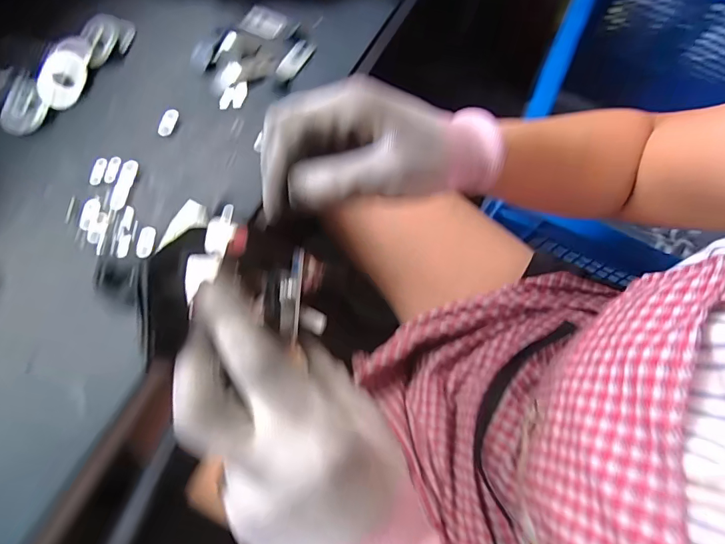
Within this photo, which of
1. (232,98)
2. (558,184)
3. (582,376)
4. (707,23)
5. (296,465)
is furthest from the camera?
(707,23)

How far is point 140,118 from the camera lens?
39.0cm

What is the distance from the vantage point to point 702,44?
72.1cm

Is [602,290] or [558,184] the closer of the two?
[558,184]

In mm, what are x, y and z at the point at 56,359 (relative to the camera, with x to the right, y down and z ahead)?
(-242, 69, 327)

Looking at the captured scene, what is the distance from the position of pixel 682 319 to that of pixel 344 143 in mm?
194

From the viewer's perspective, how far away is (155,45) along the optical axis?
1.390ft

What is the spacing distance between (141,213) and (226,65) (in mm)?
174

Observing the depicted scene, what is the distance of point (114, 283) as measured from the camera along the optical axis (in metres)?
0.320

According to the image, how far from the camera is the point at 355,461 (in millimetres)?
161

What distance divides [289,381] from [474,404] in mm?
241

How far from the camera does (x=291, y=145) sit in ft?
0.685

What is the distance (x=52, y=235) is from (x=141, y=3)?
26.7 cm

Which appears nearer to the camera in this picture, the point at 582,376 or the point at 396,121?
the point at 396,121

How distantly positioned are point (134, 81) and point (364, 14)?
0.816 ft

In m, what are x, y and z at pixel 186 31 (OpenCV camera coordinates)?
(-0.186, -0.255, 0.437)

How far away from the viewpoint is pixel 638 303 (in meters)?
0.249

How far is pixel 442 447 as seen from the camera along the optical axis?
0.363m

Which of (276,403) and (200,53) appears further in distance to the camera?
(200,53)

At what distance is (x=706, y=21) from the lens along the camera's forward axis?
0.695 metres

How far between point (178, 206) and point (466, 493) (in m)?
0.335

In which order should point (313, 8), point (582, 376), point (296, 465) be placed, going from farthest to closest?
point (313, 8), point (582, 376), point (296, 465)

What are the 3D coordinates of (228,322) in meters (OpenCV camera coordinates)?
(-0.052, 0.019, 0.160)
